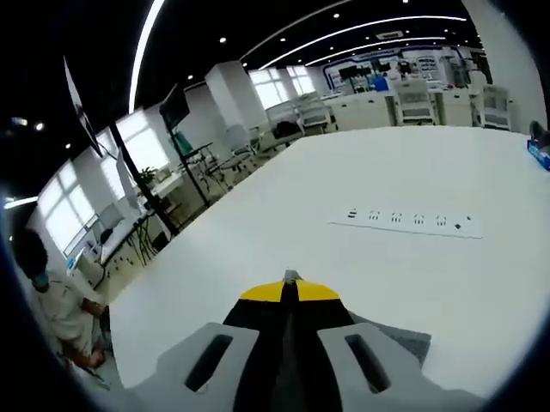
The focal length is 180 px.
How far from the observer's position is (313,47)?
4455mm

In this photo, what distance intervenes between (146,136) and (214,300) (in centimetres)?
493.8

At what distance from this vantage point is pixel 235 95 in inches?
142.52

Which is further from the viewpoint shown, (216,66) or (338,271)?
(216,66)

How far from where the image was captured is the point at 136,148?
126.70 inches

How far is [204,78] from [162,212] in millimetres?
4971

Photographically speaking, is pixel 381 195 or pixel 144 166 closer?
pixel 381 195

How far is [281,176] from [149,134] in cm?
472.8

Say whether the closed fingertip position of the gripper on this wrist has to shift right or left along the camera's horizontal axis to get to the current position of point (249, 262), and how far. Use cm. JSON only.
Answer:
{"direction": "left", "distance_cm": 7.8}

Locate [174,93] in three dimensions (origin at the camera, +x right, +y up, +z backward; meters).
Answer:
(-1.040, 1.010, -1.262)

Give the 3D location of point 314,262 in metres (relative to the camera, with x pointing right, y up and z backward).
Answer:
(0.045, -0.098, -0.274)

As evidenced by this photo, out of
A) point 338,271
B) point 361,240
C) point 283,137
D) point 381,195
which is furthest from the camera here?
point 283,137

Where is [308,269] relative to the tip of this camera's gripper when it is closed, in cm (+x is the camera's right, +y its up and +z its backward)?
(2.5, -5.1, -13.8)

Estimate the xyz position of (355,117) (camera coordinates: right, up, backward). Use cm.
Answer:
(96.8, 115.1, -220.8)

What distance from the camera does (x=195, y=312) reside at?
0.248 m

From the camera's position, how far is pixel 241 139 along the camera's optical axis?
3.236 m

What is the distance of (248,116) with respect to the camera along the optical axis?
394.2 cm

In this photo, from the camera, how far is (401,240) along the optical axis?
23.5 cm

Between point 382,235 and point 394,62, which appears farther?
point 394,62

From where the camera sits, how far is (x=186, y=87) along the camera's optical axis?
3.809 meters

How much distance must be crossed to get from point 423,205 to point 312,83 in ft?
24.604

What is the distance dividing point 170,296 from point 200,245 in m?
0.162

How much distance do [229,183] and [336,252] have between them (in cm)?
312.8

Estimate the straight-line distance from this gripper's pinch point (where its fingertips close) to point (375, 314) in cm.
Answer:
13.0

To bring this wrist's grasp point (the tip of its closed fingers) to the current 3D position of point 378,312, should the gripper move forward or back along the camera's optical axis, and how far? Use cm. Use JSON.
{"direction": "forward", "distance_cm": 3.7}

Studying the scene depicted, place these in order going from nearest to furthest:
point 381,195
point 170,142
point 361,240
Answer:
point 361,240, point 381,195, point 170,142

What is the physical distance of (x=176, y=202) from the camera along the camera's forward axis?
9.226ft
